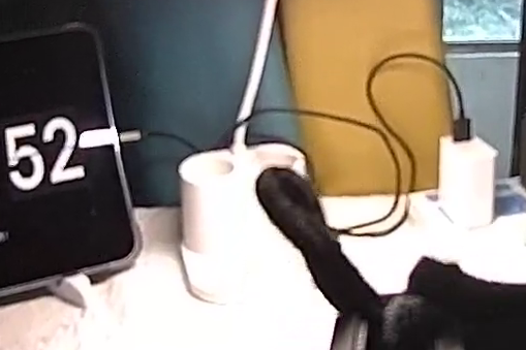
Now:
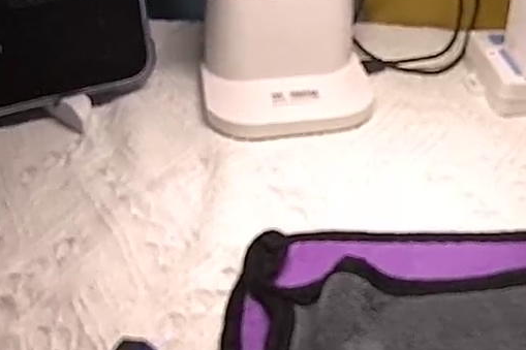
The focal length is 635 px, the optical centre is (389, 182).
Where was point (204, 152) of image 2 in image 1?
[193, 318]
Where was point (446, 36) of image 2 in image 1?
[390, 201]
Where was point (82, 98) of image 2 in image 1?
[81, 278]
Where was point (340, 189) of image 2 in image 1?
[312, 338]
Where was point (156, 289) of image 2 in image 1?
out of view
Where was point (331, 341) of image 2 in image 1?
out of view
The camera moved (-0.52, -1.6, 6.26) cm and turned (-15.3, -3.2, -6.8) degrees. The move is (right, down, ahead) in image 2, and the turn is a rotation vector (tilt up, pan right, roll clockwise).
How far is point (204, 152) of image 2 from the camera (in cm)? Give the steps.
Match in image 1: (193, 318)
Lens distortion: too large to triangulate
Depth ≈ 34.3 cm
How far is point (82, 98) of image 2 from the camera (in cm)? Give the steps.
Match in image 1: (81, 278)
Lens distortion: too large to triangulate
Depth ≈ 34.5 cm
